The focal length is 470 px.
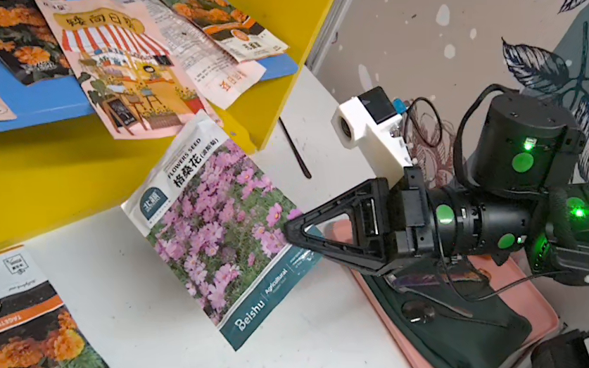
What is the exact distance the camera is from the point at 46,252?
46.6cm

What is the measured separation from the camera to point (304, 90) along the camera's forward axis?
3.159ft

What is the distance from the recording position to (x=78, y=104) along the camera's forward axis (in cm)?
41.4

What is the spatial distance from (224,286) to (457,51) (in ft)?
2.25

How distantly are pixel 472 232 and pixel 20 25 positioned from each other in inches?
16.58

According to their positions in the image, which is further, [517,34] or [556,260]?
[517,34]

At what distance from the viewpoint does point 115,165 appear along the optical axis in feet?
1.89

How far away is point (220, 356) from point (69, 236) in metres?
0.19

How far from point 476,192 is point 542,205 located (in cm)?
5.2

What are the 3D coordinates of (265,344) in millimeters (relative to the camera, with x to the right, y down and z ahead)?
(-30, 162, 496)

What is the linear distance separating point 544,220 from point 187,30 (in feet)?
1.41

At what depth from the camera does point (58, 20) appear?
470 millimetres

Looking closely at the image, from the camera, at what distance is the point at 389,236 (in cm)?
35.7

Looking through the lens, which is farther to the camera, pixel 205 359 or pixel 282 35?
pixel 282 35

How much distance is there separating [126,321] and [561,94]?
2.357ft

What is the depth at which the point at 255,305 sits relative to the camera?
36.5 cm

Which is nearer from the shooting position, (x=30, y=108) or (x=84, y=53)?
(x=30, y=108)

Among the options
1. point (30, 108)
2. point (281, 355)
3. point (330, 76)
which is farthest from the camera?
point (330, 76)

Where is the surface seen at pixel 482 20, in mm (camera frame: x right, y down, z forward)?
(331, -263, 841)

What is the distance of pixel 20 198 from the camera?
1.599 feet

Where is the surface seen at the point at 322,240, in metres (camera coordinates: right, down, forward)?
(0.023, 0.043, 0.370)

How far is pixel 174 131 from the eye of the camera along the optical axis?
0.45 meters

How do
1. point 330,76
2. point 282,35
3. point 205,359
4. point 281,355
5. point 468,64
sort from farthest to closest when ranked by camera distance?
point 330,76, point 468,64, point 282,35, point 281,355, point 205,359
